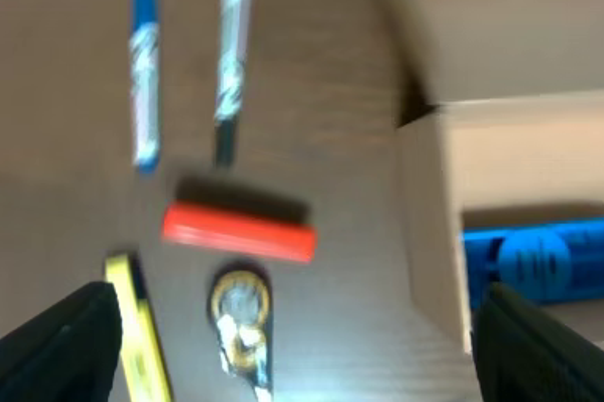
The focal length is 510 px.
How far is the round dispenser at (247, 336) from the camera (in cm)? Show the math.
Physical size ≈ 3.7 cm
Edges: (218, 336), (271, 336)
Size in the image = 271 − 218 = 53 px
Depth = focal length × physical size ÷ size in the image = 510 × 3.7 ÷ 53 = 35.6 cm
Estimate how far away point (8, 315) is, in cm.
35.6
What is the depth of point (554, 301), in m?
0.354
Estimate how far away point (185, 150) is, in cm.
37.4
